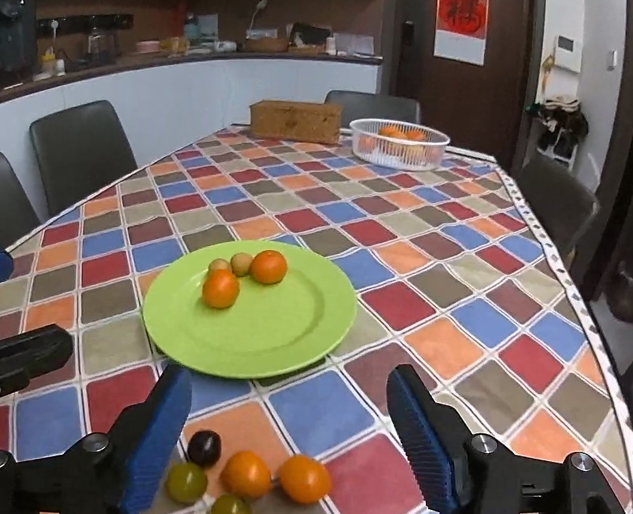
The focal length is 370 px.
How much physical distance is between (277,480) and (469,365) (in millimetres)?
218

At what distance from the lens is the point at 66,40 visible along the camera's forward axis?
3.937ft

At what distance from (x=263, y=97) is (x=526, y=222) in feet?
5.776

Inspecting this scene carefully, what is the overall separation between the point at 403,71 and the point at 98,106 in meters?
1.867

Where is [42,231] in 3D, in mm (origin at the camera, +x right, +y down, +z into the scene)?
(-476, -50, 515)

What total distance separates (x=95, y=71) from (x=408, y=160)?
1.142 metres

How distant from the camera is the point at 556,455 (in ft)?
0.792

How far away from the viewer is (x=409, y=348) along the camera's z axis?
0.356 metres

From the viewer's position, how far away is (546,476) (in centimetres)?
6.7

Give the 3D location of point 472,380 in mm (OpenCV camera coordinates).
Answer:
(153, 118, 321)

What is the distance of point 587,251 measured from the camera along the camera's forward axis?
1.649 metres

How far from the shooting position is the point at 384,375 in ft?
1.063

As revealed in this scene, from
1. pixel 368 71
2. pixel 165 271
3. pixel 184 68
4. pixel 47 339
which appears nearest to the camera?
pixel 47 339

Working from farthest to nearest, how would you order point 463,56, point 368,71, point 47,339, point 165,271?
point 463,56, point 368,71, point 165,271, point 47,339

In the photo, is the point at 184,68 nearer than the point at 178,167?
No

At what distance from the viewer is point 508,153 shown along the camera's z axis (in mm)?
2204

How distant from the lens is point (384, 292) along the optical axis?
434 millimetres

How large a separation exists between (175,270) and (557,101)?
2240 mm

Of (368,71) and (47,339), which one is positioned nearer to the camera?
(47,339)

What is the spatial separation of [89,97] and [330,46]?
1.418 meters

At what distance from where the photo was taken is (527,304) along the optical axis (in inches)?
16.98

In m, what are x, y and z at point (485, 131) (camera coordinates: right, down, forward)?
(1.158, -0.856, 2.218)

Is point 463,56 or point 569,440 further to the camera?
point 463,56
